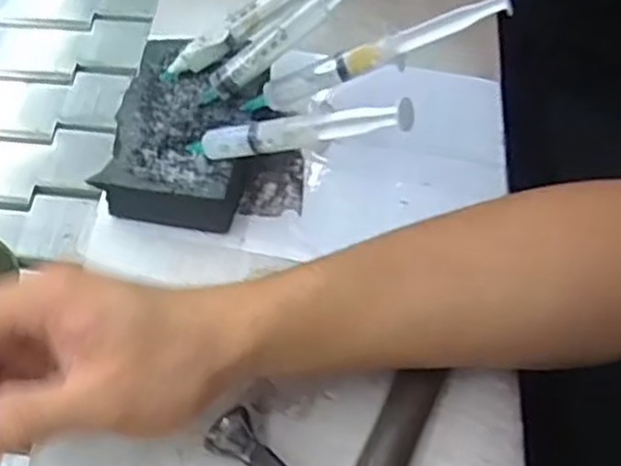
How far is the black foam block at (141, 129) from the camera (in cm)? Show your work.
Endpoints: (186, 39), (111, 214)
True span ≈ 11.9 cm
Apparent span = √((186 − 111)² + (214 − 39)²) = 190 px
Focal length ≈ 710 px
Distance = focal length × true span / apparent span = 710 × 11.9 / 190 = 44.5 cm
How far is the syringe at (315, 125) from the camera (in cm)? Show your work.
Endpoints: (187, 149), (414, 113)
True span ≈ 12.1 cm
Apparent span = √((414 − 187)² + (149 − 113)²) = 230 px
Distance = focal length × true span / apparent span = 710 × 12.1 / 230 = 37.4 cm
